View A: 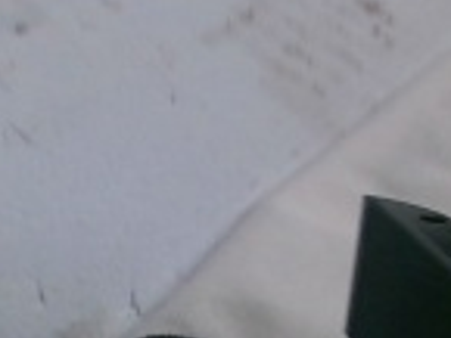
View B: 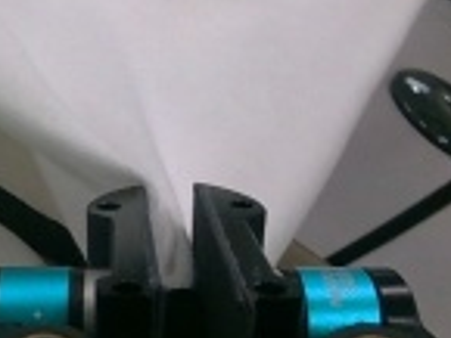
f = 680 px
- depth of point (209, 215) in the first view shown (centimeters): 17.2
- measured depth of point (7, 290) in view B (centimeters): 8.5
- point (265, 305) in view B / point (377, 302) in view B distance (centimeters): 1.6
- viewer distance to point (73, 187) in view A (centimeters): 16.4
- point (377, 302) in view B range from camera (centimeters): 9.0
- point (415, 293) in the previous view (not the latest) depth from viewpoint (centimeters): 9.6
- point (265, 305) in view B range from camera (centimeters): 8.3
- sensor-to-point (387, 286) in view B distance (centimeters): 9.2
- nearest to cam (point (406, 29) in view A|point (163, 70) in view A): point (163, 70) in view A
